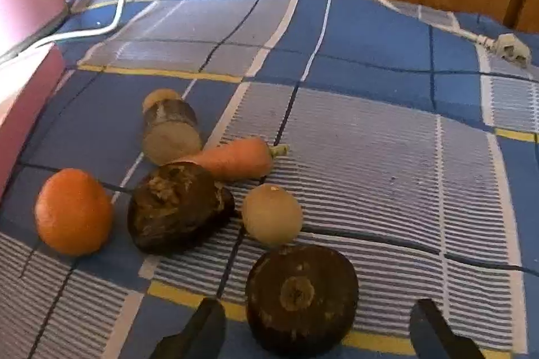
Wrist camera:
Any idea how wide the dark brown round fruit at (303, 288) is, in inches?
Just about 1.5 in.
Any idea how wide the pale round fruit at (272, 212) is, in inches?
Just about 1.1 in.
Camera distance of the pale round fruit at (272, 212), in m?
Roughly 0.139 m from the viewpoint.
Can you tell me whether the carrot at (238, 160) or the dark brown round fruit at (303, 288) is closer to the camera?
Pretty sure it's the dark brown round fruit.
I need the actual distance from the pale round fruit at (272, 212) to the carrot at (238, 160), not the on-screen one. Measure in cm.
Around 3.7 cm, point to point.
